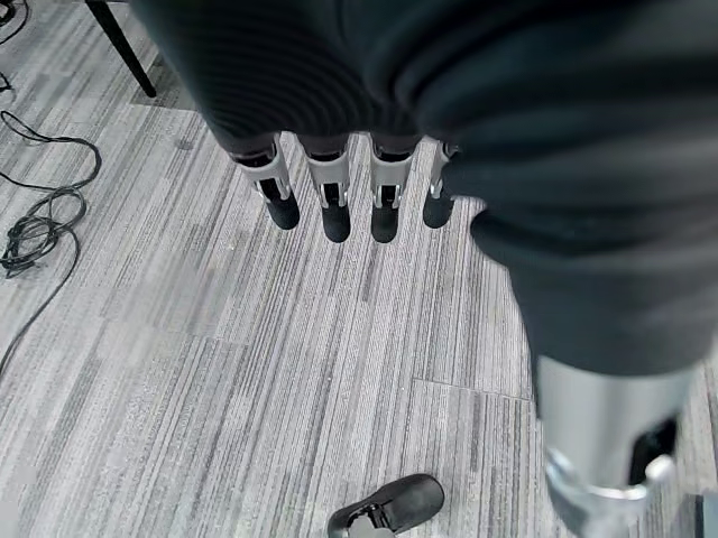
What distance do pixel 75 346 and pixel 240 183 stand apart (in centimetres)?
45.8

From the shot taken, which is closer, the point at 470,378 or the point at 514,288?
the point at 514,288

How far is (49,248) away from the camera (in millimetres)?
756

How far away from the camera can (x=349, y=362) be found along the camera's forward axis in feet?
2.074

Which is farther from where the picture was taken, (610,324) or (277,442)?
(277,442)

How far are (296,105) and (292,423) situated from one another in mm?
599

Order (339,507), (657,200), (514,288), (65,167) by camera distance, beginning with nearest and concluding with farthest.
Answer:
(657,200), (514,288), (339,507), (65,167)

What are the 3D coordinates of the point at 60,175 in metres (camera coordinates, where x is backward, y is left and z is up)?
(-0.829, 0.723, 0.270)

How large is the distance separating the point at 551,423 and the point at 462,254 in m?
0.651

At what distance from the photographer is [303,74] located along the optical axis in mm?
68

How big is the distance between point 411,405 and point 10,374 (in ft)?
2.439

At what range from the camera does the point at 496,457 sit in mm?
571

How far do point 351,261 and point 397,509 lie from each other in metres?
0.429

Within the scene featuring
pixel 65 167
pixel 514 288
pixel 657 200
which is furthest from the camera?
pixel 65 167

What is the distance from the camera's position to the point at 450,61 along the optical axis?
0.051m

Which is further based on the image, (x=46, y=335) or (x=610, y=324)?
(x=46, y=335)

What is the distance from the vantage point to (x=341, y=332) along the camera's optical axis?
653 mm

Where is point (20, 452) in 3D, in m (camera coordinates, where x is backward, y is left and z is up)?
(-0.599, 0.595, -0.281)

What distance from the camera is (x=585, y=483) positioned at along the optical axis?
8.0 centimetres

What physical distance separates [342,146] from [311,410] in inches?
21.63

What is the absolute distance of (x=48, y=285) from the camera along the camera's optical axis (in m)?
0.723

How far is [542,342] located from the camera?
0.213 ft

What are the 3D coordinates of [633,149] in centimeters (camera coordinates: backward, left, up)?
(-4.4, -3.3, 1.8)
